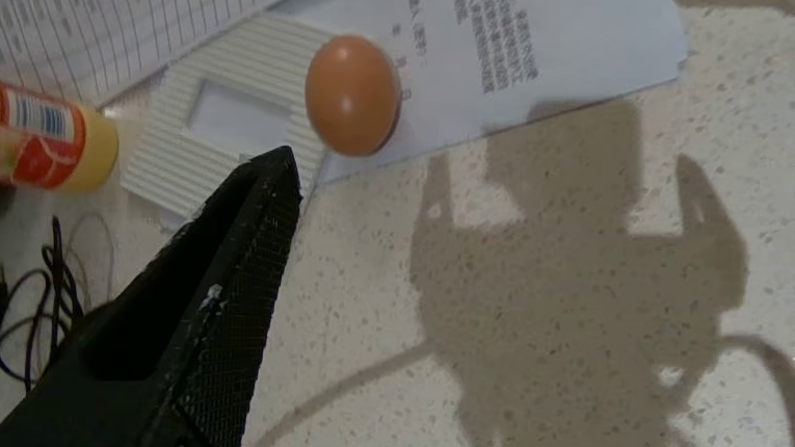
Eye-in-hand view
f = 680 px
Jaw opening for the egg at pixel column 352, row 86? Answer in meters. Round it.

Roughly 0.04 meters.

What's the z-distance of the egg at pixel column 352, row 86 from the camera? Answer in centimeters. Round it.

Roughly 32 centimeters.

